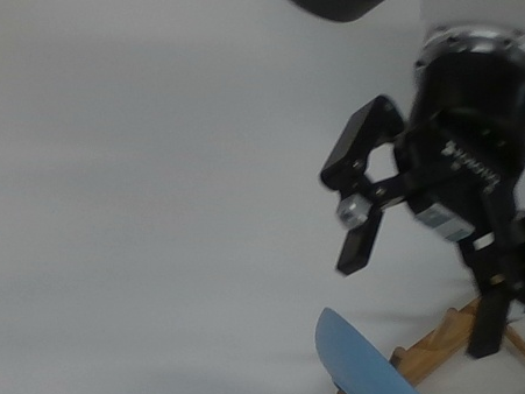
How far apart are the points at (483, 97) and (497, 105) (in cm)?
0.9
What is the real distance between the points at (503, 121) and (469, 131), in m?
0.020
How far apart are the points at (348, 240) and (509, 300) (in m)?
0.105
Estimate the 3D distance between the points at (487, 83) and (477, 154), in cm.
4.1
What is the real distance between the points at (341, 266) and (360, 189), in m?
0.043
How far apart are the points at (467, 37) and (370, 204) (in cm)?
13.8
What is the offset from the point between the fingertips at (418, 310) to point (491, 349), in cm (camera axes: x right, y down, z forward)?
4.1, 2.1, 0.6
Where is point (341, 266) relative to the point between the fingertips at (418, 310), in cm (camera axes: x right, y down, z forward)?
-4.2, -2.4, -0.7
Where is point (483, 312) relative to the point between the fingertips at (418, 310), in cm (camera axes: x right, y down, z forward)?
4.1, 0.3, 2.7
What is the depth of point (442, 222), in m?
0.587
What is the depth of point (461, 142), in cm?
60.0
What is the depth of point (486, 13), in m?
0.602
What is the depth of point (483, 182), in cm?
58.8
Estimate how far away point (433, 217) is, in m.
0.583
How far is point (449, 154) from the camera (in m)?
0.579
